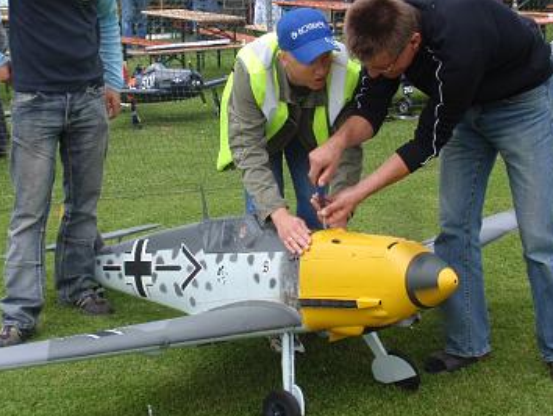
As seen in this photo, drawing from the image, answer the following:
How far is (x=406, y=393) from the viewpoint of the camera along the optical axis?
386 cm

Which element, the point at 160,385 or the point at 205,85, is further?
the point at 205,85

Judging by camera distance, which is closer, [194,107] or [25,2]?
[25,2]

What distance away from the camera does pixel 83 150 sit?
4.59 meters

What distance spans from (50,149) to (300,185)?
1317mm

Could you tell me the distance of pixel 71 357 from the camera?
314cm

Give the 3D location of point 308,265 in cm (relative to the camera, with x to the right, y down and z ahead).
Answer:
(13, 23, 355)

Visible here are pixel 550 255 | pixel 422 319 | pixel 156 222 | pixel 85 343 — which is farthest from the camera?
pixel 156 222

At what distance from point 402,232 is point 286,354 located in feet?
7.51

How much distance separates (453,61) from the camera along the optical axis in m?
3.22

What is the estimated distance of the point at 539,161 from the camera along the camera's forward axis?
3674mm

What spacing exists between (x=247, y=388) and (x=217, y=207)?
2.95m

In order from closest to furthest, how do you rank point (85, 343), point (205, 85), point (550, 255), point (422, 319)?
point (85, 343)
point (550, 255)
point (422, 319)
point (205, 85)

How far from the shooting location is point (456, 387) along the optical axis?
12.8 ft

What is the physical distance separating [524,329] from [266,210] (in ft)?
5.40

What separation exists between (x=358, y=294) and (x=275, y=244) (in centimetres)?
46

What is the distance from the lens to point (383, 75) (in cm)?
353

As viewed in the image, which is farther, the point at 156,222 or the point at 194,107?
the point at 194,107

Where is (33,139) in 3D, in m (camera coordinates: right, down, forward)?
(-1.25, -0.35, 4.33)

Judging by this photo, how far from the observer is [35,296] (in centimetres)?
440

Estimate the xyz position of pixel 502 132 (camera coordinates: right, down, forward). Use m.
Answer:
(0.95, -0.32, 3.69)

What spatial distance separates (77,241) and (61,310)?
42 centimetres

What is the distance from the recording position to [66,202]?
15.5ft
